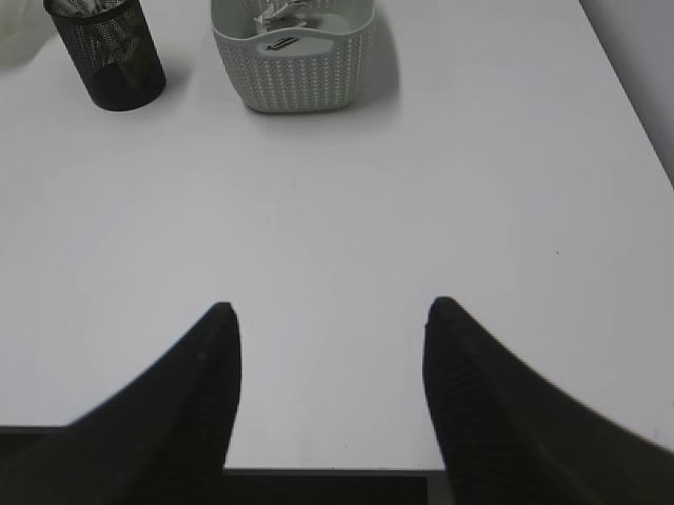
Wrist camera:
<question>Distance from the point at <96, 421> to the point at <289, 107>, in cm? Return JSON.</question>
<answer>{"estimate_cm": 44.4}</answer>
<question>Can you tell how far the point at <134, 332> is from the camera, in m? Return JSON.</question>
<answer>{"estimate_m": 0.365}</answer>
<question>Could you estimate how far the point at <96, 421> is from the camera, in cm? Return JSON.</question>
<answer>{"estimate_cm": 7.4}</answer>
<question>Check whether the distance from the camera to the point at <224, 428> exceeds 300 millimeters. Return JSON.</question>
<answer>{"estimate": false}</answer>
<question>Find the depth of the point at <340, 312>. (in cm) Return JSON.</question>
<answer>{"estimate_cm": 36.9}</answer>
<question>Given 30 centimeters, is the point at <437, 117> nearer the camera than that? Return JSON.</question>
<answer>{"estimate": false}</answer>
